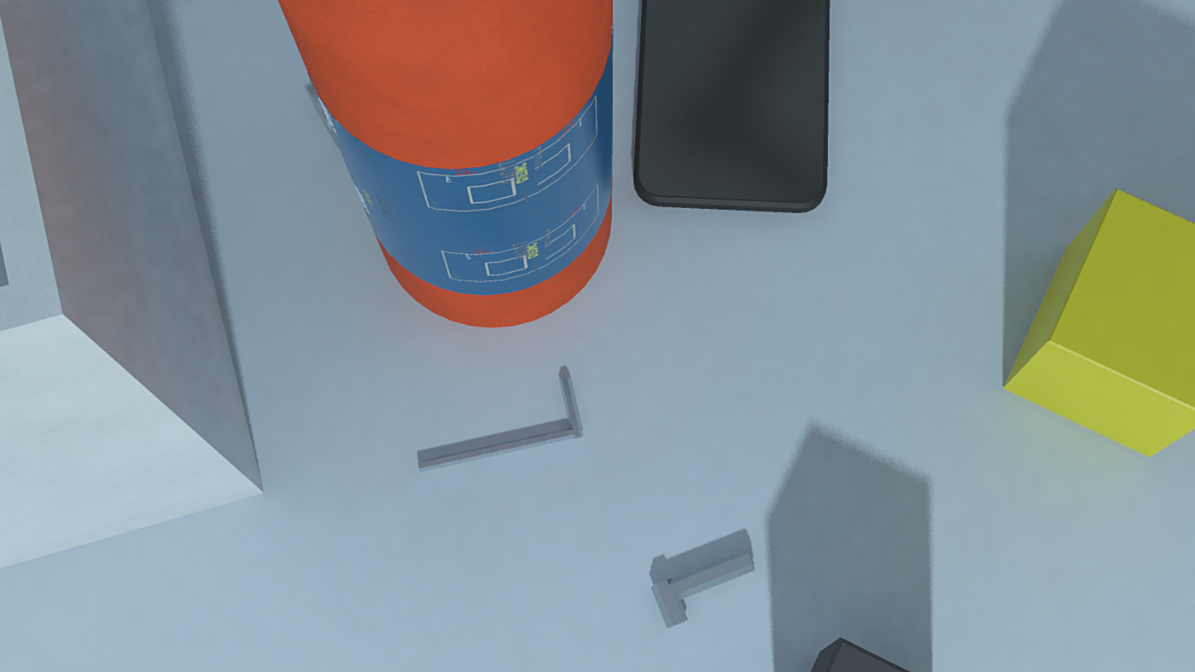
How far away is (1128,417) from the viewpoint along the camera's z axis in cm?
55.0

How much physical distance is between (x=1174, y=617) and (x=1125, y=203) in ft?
0.48

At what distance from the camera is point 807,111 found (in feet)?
1.99

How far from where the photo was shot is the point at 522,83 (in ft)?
1.32

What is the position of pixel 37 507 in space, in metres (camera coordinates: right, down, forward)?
(-0.177, 0.054, 0.509)

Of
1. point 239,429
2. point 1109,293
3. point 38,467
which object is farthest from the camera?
point 239,429

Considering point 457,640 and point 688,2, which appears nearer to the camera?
point 457,640

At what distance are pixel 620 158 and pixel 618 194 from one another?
15 mm

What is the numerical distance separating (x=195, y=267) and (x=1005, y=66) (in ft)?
1.03

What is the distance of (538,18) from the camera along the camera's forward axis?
37.7 centimetres

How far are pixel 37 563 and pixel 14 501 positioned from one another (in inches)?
3.26

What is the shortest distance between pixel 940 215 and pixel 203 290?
0.27 meters

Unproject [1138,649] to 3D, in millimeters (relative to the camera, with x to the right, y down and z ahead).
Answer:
(187, 109, 558)

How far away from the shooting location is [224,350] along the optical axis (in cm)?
57.8

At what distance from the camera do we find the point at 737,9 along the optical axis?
618 mm

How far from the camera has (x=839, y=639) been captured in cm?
50.7

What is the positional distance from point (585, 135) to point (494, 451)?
5.91 inches

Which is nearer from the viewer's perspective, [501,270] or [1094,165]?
[501,270]

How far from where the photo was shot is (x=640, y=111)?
1.990 feet

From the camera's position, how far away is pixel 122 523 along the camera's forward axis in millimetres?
558

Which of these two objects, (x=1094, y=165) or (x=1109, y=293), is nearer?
(x=1109, y=293)

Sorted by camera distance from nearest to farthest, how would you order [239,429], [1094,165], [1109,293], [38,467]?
[38,467]
[1109,293]
[239,429]
[1094,165]

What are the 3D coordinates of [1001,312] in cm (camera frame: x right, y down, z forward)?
(14.8, -0.9, 59.2)
